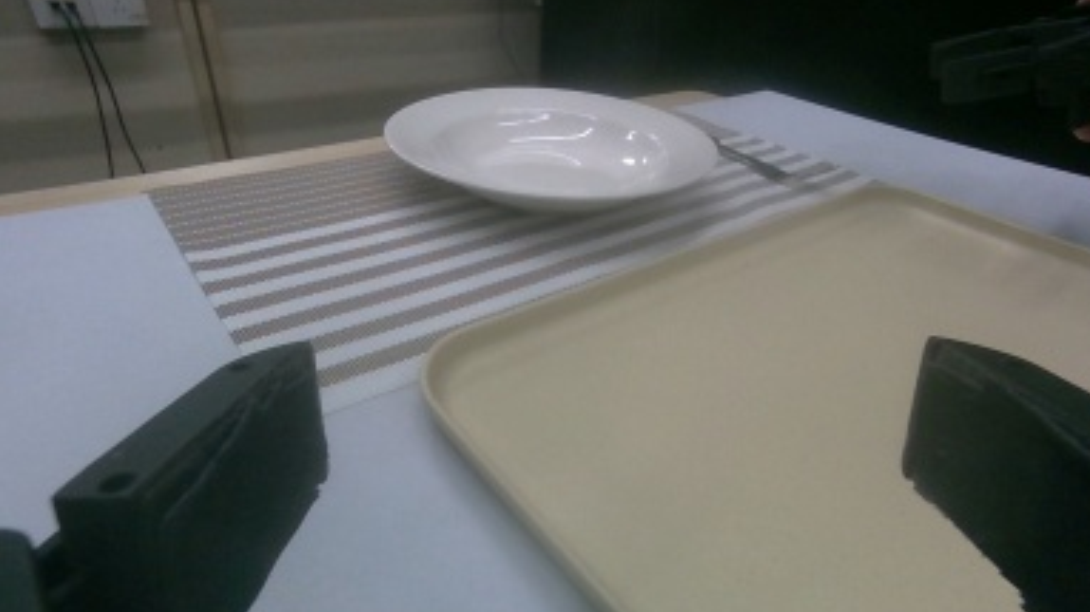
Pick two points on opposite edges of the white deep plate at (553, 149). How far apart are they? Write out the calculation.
Physical size ≈ 20.2 cm
Opposite edges: (387, 139), (714, 160)
Size in the image = sqrt((714 - 387)^2 + (160 - 139)^2) = 328 px
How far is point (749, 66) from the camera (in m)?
1.086
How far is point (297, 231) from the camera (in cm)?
33.9
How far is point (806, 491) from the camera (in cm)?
20.8
